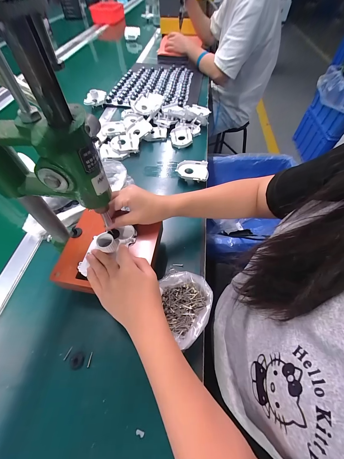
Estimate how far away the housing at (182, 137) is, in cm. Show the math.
Endpoints: (181, 126), (181, 148)
Real size ≈ 7.1 cm
Size in pixels = 148 − 126 = 22 px
Focal length ≈ 190 px
Distance = focal length × real size / size in pixels = 190 × 7.1 / 22 = 61.3 cm
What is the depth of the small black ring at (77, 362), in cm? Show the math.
Endpoints: (77, 351), (77, 370)
Real size ≈ 2.8 cm
Size in pixels = 370 − 351 = 19 px
Distance = focal length × real size / size in pixels = 190 × 2.8 / 19 = 28.0 cm
